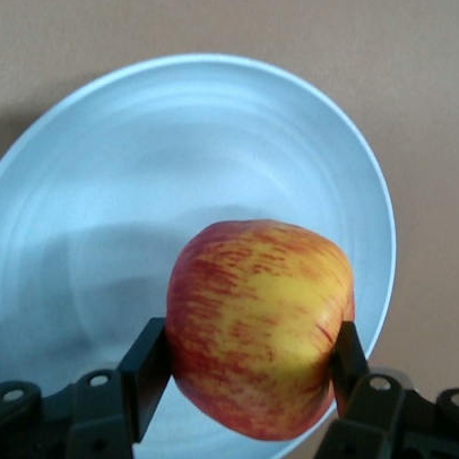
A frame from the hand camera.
[request] Is the width of the apple @ (258, 325) above 89 millimetres? Answer in JSON.
[reply] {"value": false}
[request] hey which is further back, the blue plate @ (140, 176) or the apple @ (258, 325)
Answer in JSON.
[reply] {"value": "blue plate"}
